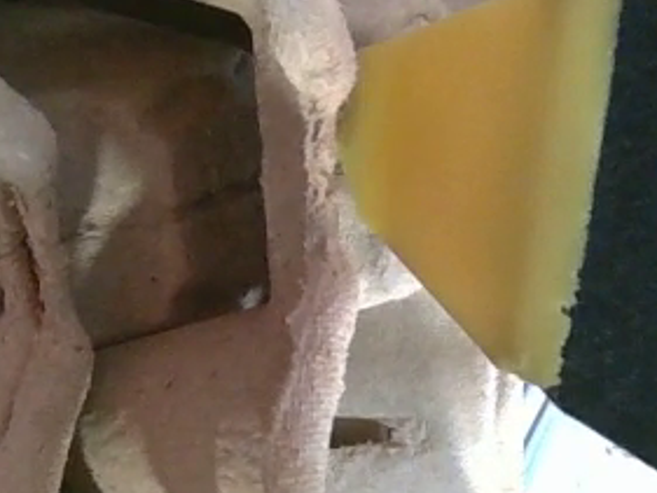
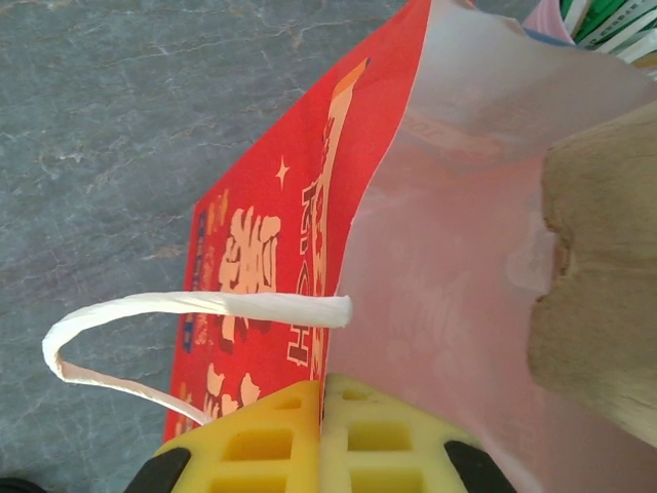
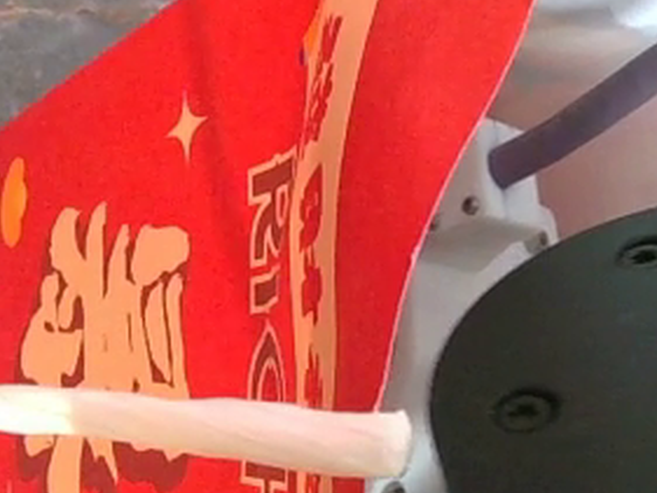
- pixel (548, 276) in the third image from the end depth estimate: 3 inches
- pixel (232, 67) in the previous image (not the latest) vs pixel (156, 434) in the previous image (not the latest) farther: pixel (232, 67) in the previous image (not the latest)
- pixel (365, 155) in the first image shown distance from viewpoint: 4 inches
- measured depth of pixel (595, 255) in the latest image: 4 inches
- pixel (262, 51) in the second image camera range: 17 inches
